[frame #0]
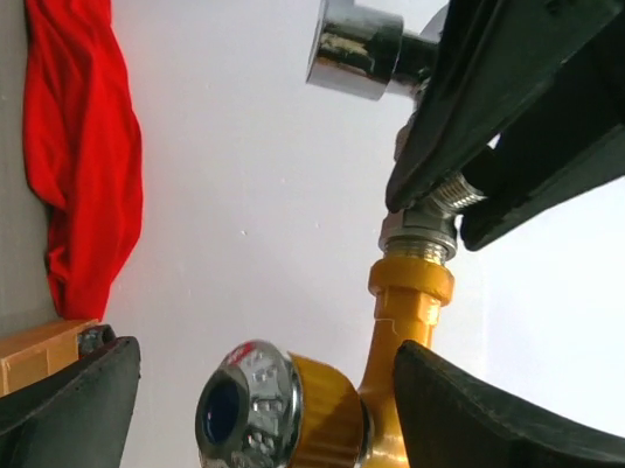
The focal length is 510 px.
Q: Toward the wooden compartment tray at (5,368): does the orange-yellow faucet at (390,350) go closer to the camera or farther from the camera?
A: farther
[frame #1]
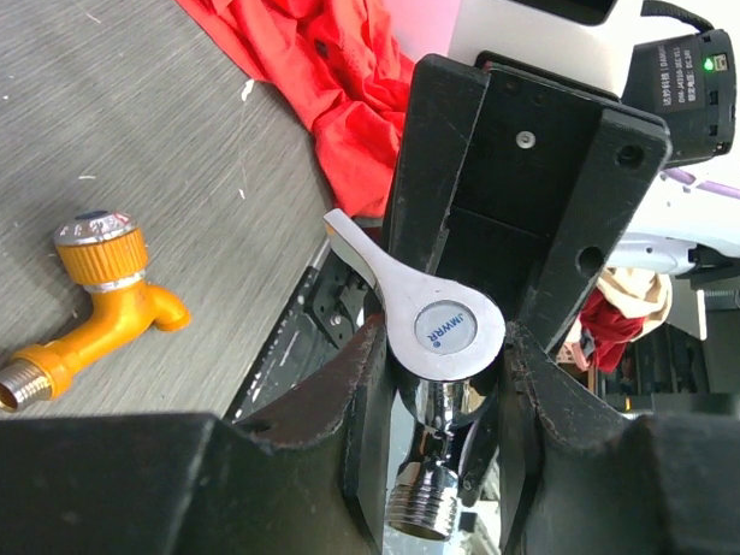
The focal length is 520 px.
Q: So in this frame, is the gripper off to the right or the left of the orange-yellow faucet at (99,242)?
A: right
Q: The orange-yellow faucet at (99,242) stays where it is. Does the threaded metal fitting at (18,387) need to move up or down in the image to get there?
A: up
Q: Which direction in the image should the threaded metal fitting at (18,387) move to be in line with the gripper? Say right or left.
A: right
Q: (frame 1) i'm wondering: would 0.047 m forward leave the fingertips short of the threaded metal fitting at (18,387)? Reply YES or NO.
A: NO
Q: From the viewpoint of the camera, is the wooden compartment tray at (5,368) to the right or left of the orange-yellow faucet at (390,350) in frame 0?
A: left
